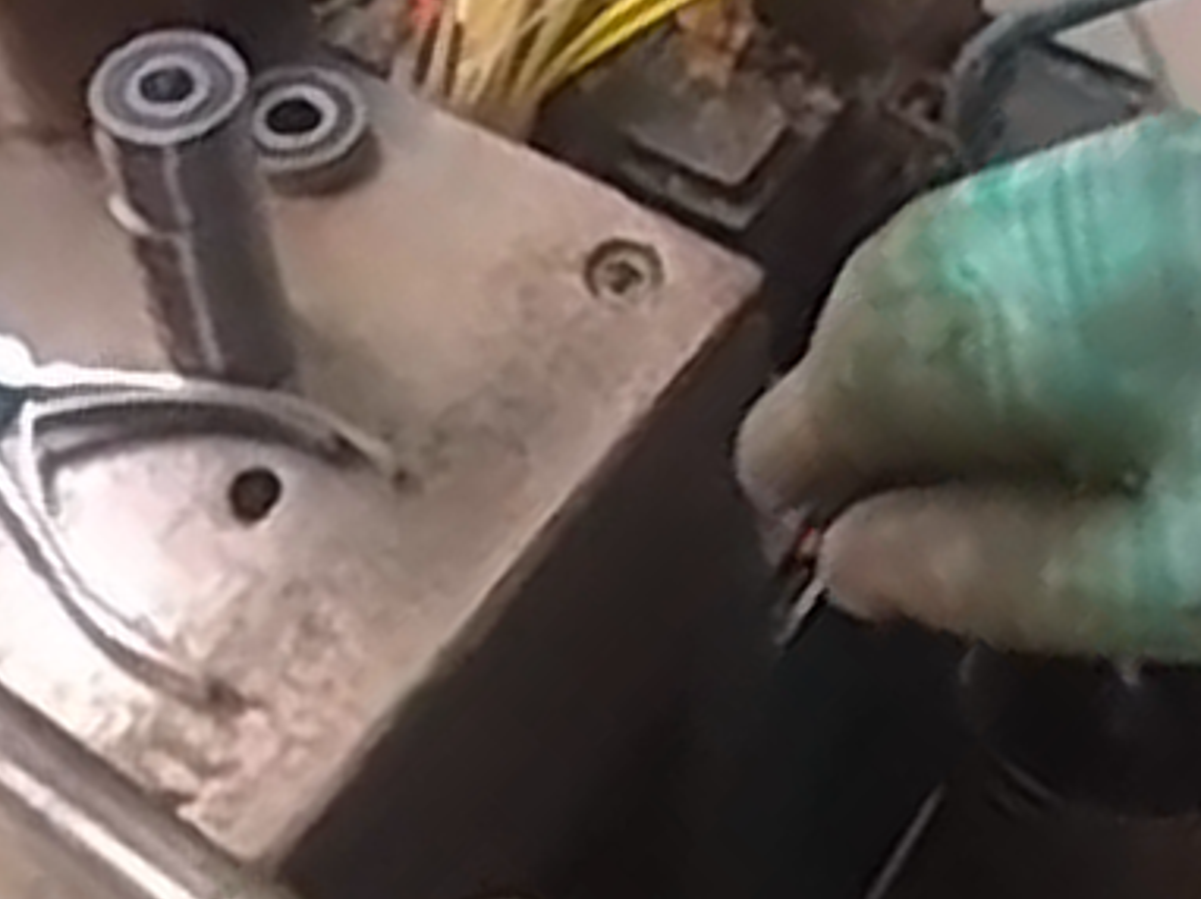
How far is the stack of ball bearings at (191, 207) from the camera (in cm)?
55.6
